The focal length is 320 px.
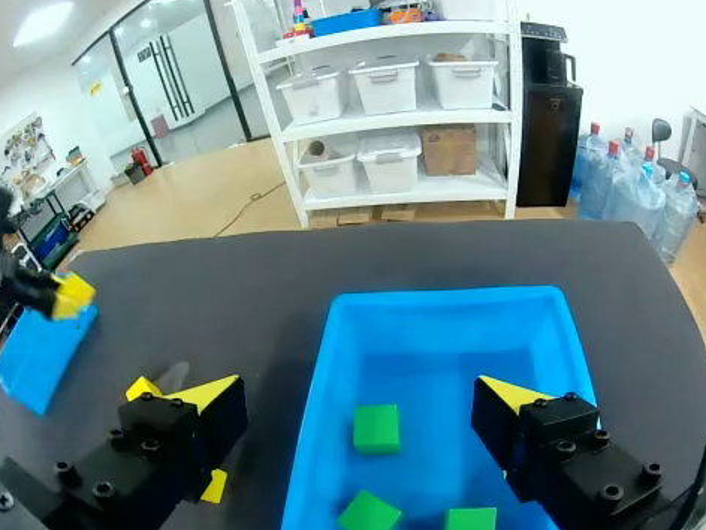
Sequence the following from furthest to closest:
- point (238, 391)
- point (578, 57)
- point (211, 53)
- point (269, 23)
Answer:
point (211, 53)
point (269, 23)
point (578, 57)
point (238, 391)

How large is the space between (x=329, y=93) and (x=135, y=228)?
7.155ft

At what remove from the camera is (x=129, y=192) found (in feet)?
10.479

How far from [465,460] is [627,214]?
1325 mm

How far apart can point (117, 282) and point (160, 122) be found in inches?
147.73

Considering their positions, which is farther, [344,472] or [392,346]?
[392,346]

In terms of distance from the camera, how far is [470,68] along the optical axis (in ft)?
3.409

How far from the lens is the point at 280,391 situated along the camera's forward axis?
260mm

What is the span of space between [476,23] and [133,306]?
1.372m

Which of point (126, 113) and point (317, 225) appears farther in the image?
point (126, 113)

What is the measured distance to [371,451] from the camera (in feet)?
0.646

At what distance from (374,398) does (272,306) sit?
16.0 centimetres

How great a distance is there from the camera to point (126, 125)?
3072 mm

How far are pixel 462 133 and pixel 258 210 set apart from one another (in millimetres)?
1330

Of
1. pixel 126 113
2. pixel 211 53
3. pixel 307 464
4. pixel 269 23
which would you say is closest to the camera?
pixel 307 464

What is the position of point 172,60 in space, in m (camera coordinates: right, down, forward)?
(-2.060, -2.292, 2.570)

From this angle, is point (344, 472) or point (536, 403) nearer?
point (536, 403)

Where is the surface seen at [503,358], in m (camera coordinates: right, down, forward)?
(0.123, 0.077, 0.232)

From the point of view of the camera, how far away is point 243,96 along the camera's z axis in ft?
9.455

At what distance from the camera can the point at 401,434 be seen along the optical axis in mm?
209

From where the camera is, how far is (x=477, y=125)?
1.451m

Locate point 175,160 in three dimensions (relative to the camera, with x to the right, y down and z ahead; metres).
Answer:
(-2.305, -1.346, 3.478)

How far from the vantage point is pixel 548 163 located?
1293mm
